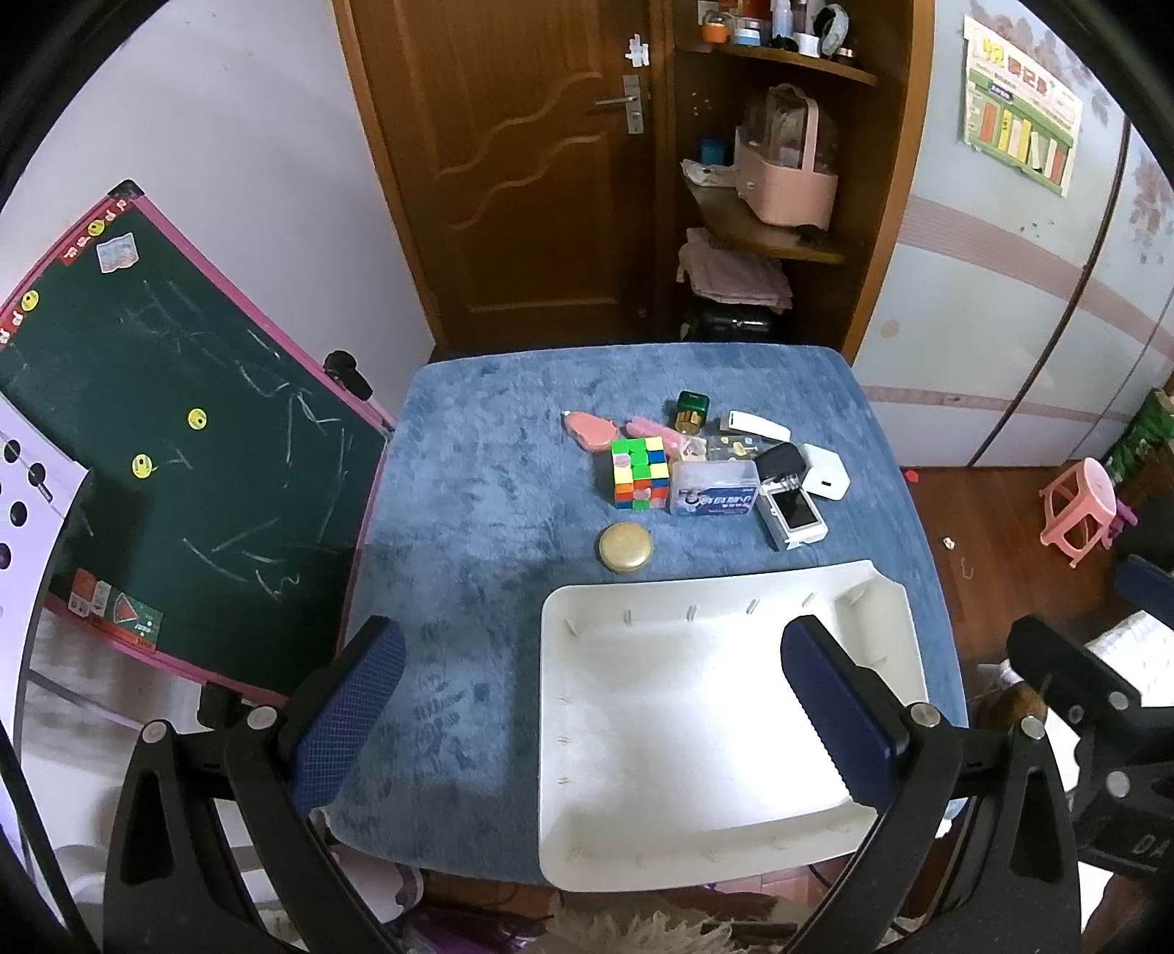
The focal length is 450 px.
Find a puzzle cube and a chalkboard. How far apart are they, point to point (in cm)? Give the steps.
Puzzle cube: at (637, 459), depth ~ 45.3 cm
Chalkboard: at (221, 514), depth ~ 42.0 cm
Difference across the image ~ 50.5 cm
Depth difference = 45.3 - 42.0 = 3.3 cm
Total distance = sqrt(difference across the image**2 + depth difference**2) = sqrt(50.5**2 + 3.3**2) = 50.6 cm
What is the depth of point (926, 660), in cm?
34.6
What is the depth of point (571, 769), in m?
0.338
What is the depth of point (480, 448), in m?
0.543
